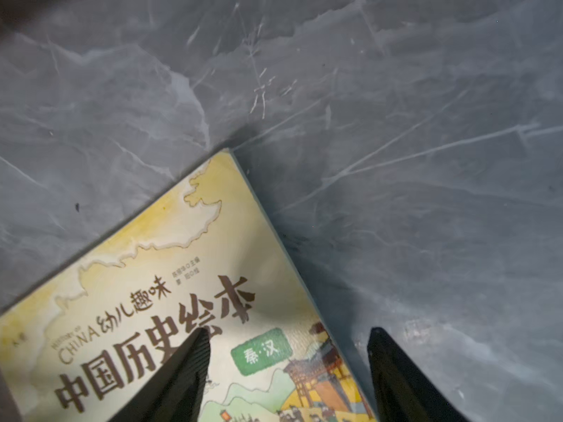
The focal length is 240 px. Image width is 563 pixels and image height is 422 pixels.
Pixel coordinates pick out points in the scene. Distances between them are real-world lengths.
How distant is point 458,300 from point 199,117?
161 mm

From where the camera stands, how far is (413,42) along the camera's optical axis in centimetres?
11.2

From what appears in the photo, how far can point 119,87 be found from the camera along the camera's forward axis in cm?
14.1

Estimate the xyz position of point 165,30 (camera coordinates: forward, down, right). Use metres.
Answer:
(0.134, -0.096, -0.065)

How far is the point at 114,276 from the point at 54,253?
0.169 feet

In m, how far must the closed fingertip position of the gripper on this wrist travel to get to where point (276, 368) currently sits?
0.04

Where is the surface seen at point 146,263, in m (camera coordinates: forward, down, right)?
(0.134, 0.027, -0.074)

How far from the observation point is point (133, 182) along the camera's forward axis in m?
0.14

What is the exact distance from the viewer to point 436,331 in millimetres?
115

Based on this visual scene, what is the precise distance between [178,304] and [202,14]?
149mm

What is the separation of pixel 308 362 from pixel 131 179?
0.450 ft

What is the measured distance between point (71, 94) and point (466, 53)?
21.9cm

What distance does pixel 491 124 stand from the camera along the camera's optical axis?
0.11m

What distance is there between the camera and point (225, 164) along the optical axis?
127 mm

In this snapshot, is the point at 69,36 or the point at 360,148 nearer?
the point at 360,148

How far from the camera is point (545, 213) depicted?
10.5 centimetres

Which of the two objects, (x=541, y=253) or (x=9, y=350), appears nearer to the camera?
(x=541, y=253)

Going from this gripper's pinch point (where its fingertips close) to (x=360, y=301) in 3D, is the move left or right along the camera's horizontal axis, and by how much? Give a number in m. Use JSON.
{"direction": "right", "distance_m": 0.037}

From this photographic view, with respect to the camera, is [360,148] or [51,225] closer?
[360,148]

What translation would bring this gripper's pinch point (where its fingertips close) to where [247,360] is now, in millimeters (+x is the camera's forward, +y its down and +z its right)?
(29, 24, -21)

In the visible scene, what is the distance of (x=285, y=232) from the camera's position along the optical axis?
0.13m

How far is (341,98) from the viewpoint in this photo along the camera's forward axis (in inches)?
4.68

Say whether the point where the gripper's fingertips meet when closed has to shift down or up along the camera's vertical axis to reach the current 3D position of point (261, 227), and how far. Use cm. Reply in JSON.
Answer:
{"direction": "up", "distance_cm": 4.1}

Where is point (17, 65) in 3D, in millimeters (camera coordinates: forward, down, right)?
(153, -86, -167)

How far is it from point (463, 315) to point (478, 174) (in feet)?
0.21
